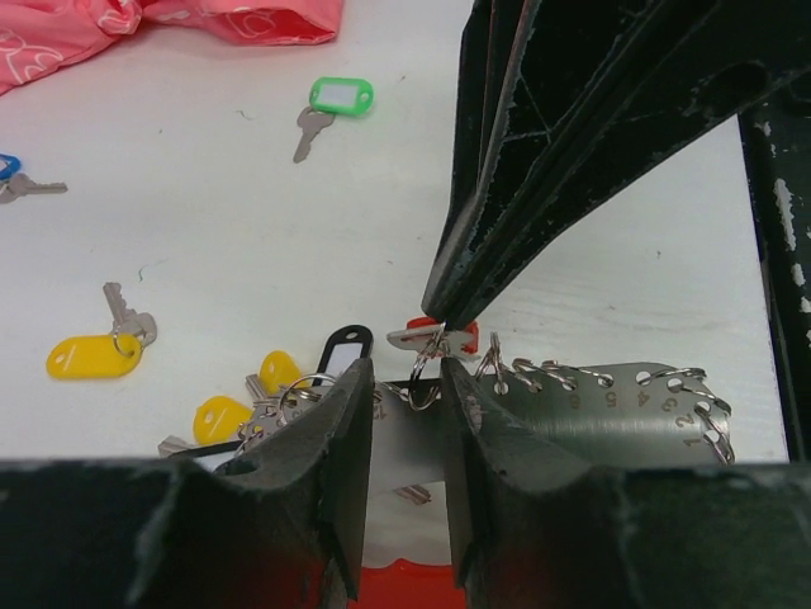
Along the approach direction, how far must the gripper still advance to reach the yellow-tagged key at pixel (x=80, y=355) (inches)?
2.0 in
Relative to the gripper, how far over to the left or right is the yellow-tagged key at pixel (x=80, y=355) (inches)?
6.2 in left
